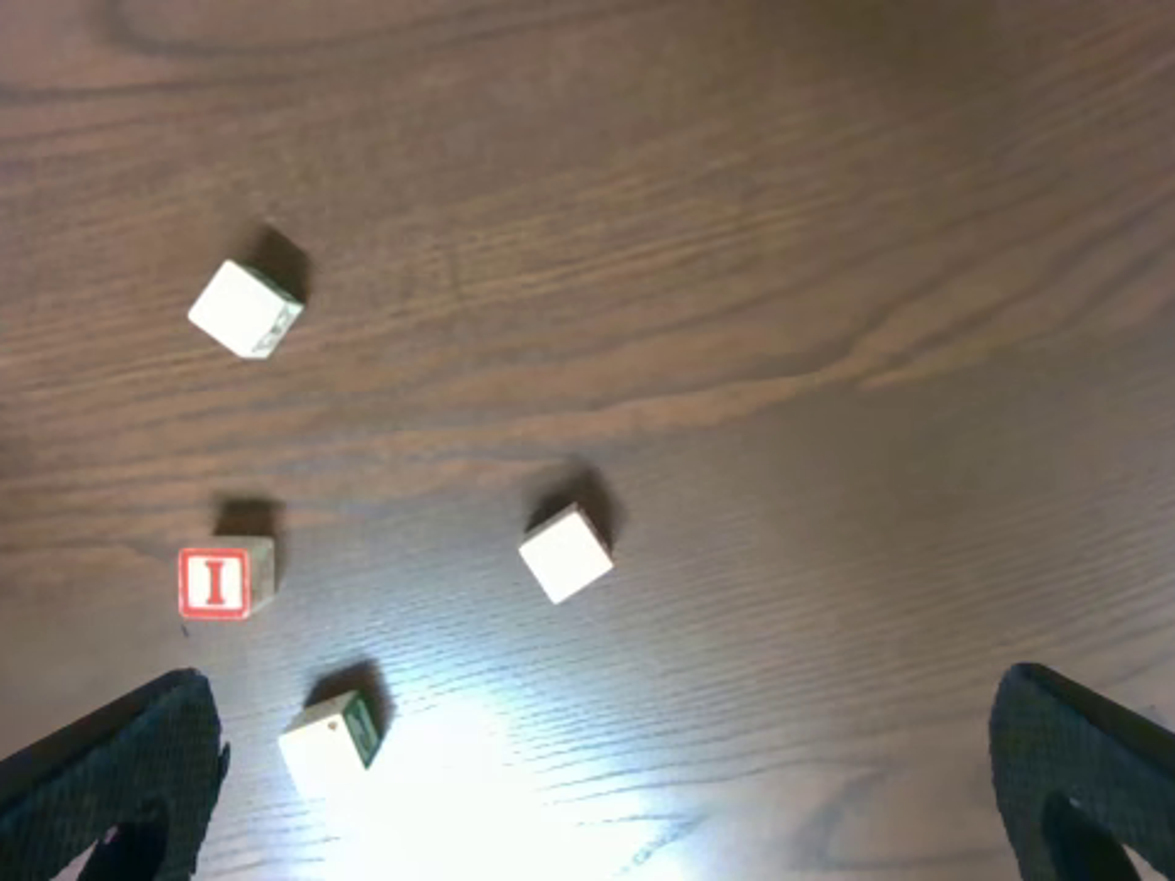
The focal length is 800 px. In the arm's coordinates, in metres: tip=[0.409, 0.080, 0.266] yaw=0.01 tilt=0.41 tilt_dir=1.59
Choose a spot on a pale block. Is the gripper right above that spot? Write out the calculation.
Pale block: pixel (564, 551)
Going straight down, the gripper lands at: (596, 500)
Offset right in the image ~ -0.014 m
Offset up in the image ~ -0.019 m
Image right, in the arm's axes = (cos(yaw), sin(yaw)) = (cos(0.01), sin(0.01)) = (1.000, 0.010)
Image up, in the arm's axes = (-sin(yaw), cos(yaw)) = (-0.010, 1.000)
Move = offset right * image right + offset up * image up = -0.014 * (1.000, 0.010) + (-0.019) * (-0.010, 1.000) = (-0.014, -0.019) m
Target = tip + move = (0.409, 0.080) + (-0.014, -0.019) = (0.395, 0.061) m
Distance to move = sqrt((-0.014)**2 + (-0.019)**2) = 0.024 m
Lined up (within 0.02 m)? 0.024 >= 0.02, so no
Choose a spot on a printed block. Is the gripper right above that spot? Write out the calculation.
Printed block: pixel (226, 576)
Going straight down, the gripper lands at: (596, 500)
Offset right in the image ~ -0.159 m
Offset up in the image ~ -0.030 m
Image right, in the arm's axes = (cos(yaw), sin(yaw)) = (cos(0.01), sin(0.01)) = (1.000, 0.010)
Image up, in the arm's axes = (-sin(yaw), cos(yaw)) = (-0.010, 1.000)
Move = offset right * image right + offset up * image up = -0.159 * (1.000, 0.010) + (-0.030) * (-0.010, 1.000) = (-0.159, -0.032) m
Target = tip + move = (0.409, 0.080) + (-0.159, -0.032) = (0.250, 0.048) m
Distance to move = sqrt((-0.159)**2 + (-0.032)**2) = 0.162 m
Lined up (within 0.02 m)? 0.162 >= 0.02, so no
